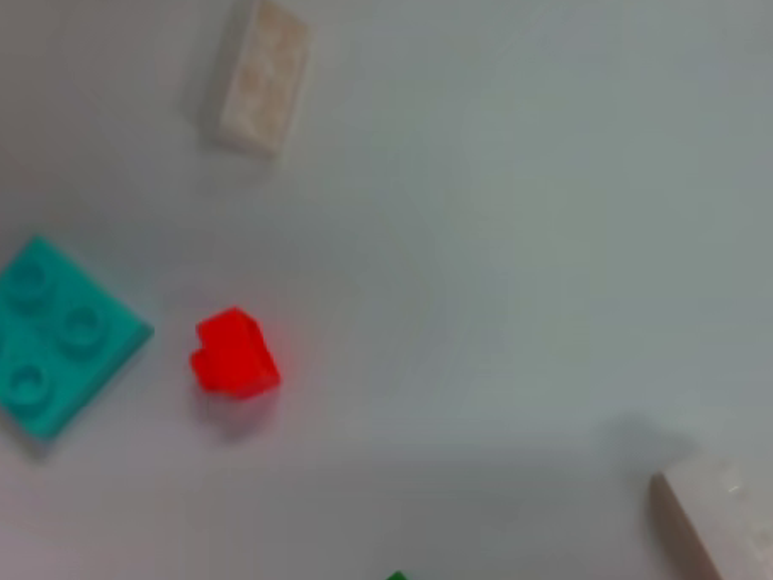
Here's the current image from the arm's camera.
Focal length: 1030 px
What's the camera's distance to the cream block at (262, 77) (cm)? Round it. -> Roughly 23 cm.
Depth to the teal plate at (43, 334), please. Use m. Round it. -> Roughly 0.22 m from the viewpoint.
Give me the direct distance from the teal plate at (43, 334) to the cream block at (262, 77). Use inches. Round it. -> Somewhere around 3 in.
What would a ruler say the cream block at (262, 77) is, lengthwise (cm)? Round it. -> 3 cm.
